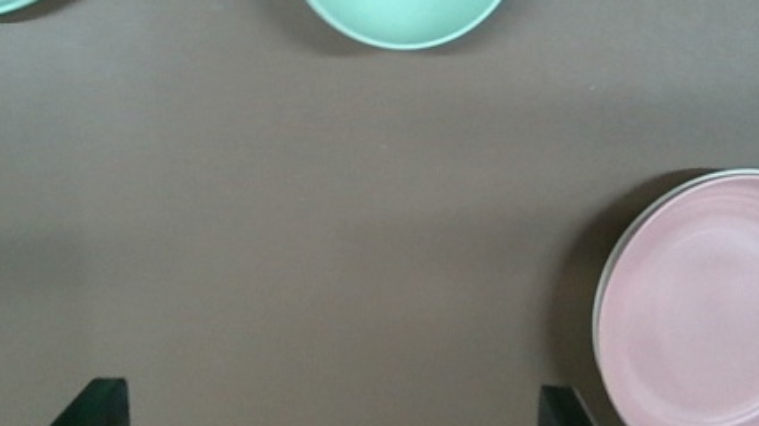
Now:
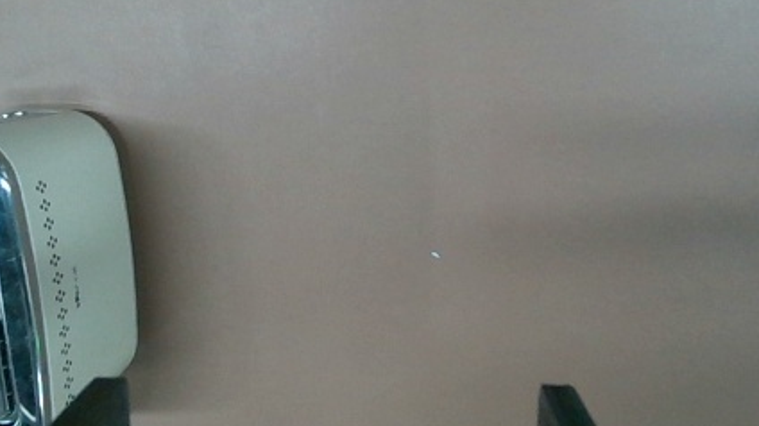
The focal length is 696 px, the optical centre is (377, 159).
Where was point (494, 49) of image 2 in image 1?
[163, 134]
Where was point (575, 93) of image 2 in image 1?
[272, 195]
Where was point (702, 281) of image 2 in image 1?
out of view
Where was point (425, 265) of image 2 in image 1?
hidden
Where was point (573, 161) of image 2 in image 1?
[271, 282]
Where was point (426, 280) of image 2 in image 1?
out of view
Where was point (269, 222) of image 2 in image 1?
out of view
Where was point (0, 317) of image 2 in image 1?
out of view
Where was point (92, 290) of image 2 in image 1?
out of view
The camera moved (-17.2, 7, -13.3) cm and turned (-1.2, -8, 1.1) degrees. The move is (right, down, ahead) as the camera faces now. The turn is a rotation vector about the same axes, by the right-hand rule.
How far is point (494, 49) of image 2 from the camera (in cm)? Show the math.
Match in image 1: (163, 134)
Lens distortion: small
Corrected for the turn = (163, 134) rotated by (1.2, 8, -1.1) degrees = (265, 123)
Disparity in x = 265 − 494 = -229 px
Pixels from centre = 265 − 377 = -112 px
Depth = (focal length × move right − pixels from centre × move ahead) ÷ disparity = (696 × (-17.2) − (-112) × (-13.3)) ÷ (-229) = (-11971.2 − 1489.6) ÷ (-229) = -13460.8 ÷ (-229) = 58.8 cm
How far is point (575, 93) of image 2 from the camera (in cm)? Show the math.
Match in image 1: (272, 195)
Lens distortion: small
Corrected for the turn = (272, 195) rotated by (1.2, 8, -1.1) degrees = (371, 181)
Disparity in x = 371 − 575 = -204 px
Pixels from centre = 371 − 377 = -6 px
Depth = (focal length × move right − pixels from centre × move ahead) ÷ disparity = (696 × (-17.2) − (-6) × (-13.3)) ÷ (-204) = (-11971.2 − 79.8) ÷ (-204) = -12051 ÷ (-204) = 59.1 cm
